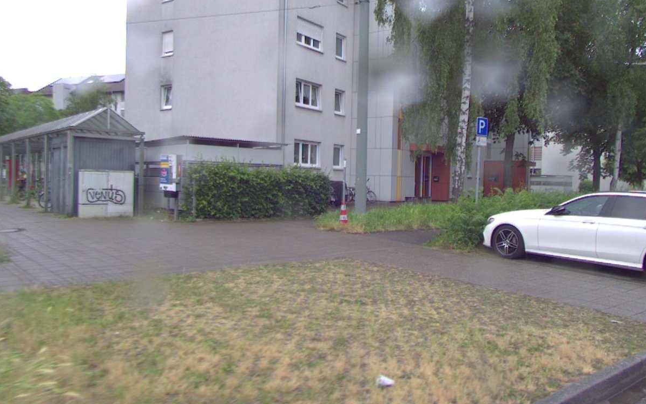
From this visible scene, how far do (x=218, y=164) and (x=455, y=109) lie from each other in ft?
28.6

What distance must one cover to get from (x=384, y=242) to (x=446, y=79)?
638 centimetres

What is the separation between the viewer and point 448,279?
8.16 metres

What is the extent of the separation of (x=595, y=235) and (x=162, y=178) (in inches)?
452

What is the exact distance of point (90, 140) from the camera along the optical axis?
1604cm

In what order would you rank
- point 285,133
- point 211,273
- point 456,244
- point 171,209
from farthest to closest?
point 285,133 → point 171,209 → point 456,244 → point 211,273

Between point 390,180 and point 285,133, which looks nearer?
point 285,133

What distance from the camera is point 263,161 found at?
55.6ft

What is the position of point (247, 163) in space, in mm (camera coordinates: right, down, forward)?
(-2314, -1146, 16444)

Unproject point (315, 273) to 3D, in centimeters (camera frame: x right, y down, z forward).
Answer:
(-11, 105, 824)

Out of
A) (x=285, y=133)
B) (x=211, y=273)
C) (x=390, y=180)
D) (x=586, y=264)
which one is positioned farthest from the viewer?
(x=390, y=180)

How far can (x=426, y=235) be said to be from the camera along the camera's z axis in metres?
13.4

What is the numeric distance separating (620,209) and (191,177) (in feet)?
35.8

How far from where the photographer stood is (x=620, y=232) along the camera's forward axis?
30.8 feet

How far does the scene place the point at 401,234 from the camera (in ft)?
43.8

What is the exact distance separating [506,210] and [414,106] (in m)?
6.30

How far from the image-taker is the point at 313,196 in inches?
703

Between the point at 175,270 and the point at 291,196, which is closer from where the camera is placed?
the point at 175,270

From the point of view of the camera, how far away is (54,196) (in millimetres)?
17305

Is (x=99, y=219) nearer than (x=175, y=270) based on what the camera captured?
No

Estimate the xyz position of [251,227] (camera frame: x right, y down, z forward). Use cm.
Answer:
(-185, 63, 1400)

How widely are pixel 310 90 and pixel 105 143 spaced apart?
11.0 meters

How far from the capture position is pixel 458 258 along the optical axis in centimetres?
1016
